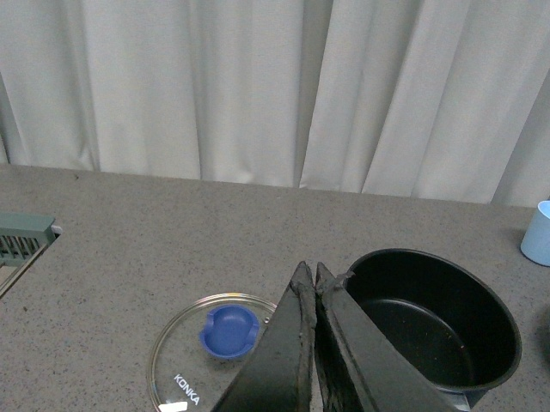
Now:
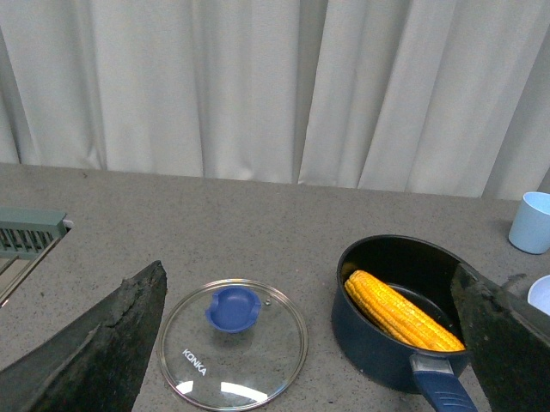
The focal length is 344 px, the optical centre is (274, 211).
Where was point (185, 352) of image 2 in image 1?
[176, 377]
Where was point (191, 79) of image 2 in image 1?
[187, 77]
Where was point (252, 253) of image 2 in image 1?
[250, 264]
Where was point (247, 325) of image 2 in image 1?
[244, 350]
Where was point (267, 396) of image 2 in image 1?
out of view
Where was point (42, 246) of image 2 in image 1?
[29, 253]
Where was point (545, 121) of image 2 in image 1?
out of view
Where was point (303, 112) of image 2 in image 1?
[306, 113]
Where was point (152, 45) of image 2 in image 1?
[146, 40]
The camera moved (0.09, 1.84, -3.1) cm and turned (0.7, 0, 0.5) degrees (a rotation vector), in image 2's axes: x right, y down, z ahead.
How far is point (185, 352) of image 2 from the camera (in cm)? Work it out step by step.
Same point in image 1: (176, 377)
Lens distortion: small
With the camera's turn undone = (176, 377) rotated by (-0.7, 0, -0.5) degrees = (177, 383)
Disparity in y = 383 - 352 = 31 px
Pixels from centre = 383 - 211 = 172 px
Depth = (focal length * move down - pixels from centre * move ahead) / disparity = (344 * 1.84 - 172 * (-3.1)) / 31 = (632.96 - (-533.2)) / 31 = 1166.16 / 31 = 37.6 cm
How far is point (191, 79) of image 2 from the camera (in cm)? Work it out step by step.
Same point in image 1: (187, 77)
Lens distortion: small
With the camera's turn undone = (187, 77) rotated by (-0.7, 0, -0.5) degrees = (186, 83)
Disparity in x = 186 - 191 = -5 px, too small to triangulate
Depth by eye ~ 61.1 cm
